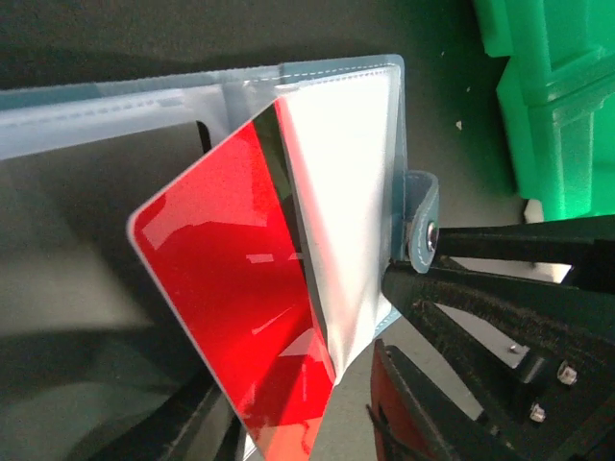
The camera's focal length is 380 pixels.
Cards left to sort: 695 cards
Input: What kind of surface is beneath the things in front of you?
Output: A dark, flat surface
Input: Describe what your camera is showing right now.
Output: A shiny red card sits partly in a grey-blue wallet or pouch with a white lining and a snap, next to black gripper parts, with a bright green plastic object in the corner.
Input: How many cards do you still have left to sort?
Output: I have 695 cards left to sort.
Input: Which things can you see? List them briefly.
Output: Red card, grey-blue stitched wallet or pouch, green plastic object, black gripper parts
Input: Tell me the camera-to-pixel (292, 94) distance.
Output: 90 mm.
